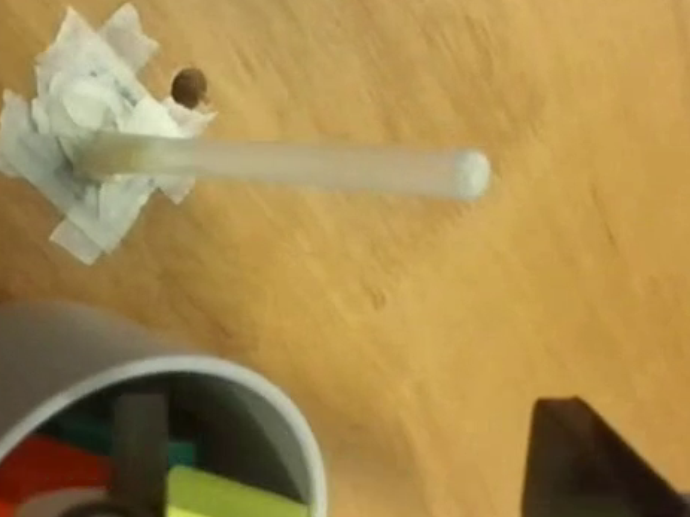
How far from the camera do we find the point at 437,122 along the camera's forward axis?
294mm

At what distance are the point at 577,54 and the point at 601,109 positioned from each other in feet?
0.072

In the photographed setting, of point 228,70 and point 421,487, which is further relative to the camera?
point 421,487

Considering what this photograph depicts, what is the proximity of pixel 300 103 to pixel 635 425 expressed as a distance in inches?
7.94

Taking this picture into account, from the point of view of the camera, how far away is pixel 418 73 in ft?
0.932

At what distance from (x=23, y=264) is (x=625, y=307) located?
0.218 metres

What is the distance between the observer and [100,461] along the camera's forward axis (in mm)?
194

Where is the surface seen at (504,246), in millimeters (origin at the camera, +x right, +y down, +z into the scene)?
(44, -3, 326)

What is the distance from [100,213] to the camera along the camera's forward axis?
23.2cm

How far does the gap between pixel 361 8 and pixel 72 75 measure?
0.253 ft

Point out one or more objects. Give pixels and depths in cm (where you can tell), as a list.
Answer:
- dark green block (181, 452)
- red block (43, 470): 18.5 cm

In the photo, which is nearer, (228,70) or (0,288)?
(0,288)

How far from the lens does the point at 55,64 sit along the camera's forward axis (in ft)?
0.711

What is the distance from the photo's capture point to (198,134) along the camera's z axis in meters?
0.245

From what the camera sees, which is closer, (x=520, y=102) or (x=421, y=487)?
(x=520, y=102)

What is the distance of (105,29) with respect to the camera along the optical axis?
0.223 metres

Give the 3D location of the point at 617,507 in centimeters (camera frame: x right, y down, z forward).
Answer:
(3.3, 3.1, 14.3)

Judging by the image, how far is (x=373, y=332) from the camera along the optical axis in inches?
11.85
